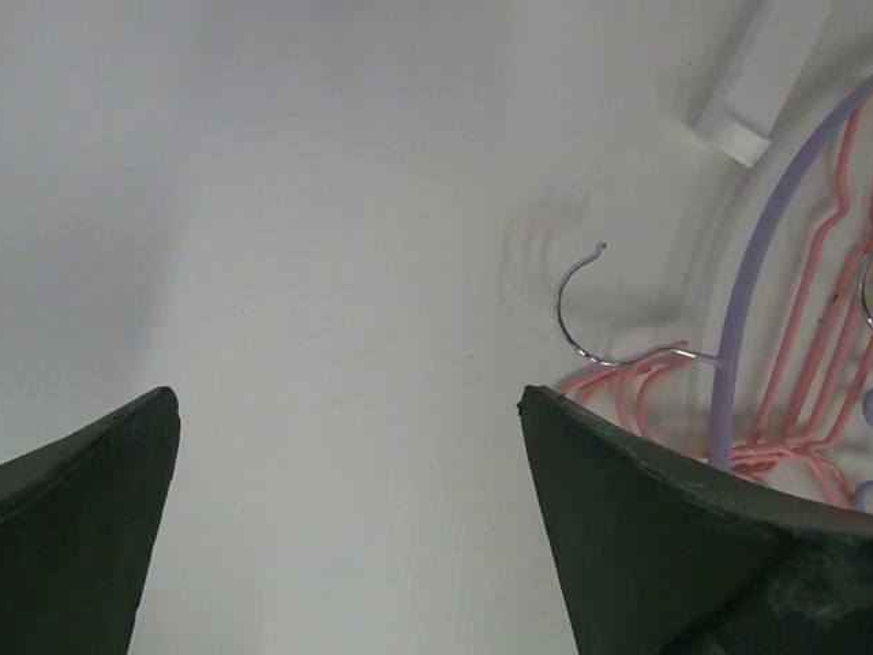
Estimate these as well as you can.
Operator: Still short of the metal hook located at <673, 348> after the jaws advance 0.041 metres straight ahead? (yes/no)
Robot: Yes
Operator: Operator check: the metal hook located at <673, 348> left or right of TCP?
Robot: Right
